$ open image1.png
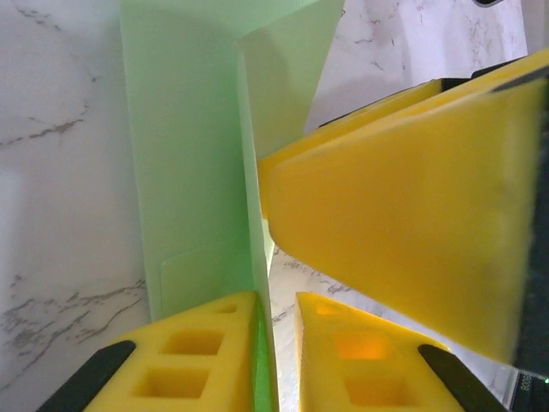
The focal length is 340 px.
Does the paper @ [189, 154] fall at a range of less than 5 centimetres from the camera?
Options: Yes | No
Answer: No
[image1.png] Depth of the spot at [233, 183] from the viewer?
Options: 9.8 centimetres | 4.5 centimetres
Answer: 9.8 centimetres
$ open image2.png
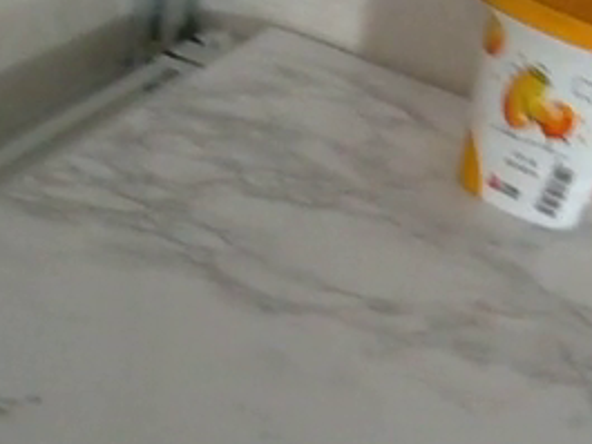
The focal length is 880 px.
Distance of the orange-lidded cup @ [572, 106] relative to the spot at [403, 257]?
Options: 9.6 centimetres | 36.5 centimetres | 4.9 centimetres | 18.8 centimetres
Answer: 9.6 centimetres
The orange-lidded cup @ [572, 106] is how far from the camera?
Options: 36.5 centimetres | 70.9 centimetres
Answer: 36.5 centimetres
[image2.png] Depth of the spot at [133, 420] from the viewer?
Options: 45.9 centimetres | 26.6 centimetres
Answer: 26.6 centimetres
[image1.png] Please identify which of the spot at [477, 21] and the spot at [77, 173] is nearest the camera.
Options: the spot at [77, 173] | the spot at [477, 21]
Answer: the spot at [77, 173]
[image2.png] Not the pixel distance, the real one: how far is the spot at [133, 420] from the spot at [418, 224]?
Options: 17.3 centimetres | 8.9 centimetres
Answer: 17.3 centimetres
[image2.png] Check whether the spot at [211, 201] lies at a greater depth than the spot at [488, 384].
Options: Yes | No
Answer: Yes
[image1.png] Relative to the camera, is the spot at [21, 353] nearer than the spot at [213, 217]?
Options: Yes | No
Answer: Yes
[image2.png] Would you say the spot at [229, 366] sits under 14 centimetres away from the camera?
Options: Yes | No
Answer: No
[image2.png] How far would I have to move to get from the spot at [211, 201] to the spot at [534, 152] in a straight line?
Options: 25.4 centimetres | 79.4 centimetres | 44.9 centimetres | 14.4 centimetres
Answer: 14.4 centimetres
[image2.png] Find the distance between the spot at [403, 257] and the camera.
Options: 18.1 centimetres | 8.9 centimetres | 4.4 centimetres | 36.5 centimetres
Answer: 36.5 centimetres
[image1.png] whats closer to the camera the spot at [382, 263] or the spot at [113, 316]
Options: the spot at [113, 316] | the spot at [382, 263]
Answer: the spot at [382, 263]
